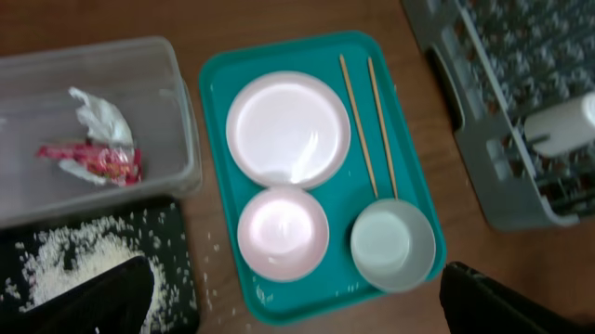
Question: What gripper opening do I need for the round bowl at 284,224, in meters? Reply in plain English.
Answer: The width of the round bowl at 284,224 is 0.120m.

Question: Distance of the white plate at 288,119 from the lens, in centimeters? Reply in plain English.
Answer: In camera coordinates, the white plate at 288,119 has a depth of 47.1cm.

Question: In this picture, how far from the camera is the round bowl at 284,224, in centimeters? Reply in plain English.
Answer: The estimated depth of the round bowl at 284,224 from the camera is 43.0cm.

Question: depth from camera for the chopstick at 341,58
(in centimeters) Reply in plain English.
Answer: The distance between the lens and the chopstick at 341,58 is 50.1cm.

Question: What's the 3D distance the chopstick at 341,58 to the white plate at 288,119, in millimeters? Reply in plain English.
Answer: Going straight from the chopstick at 341,58 to the white plate at 288,119 covers 140mm.

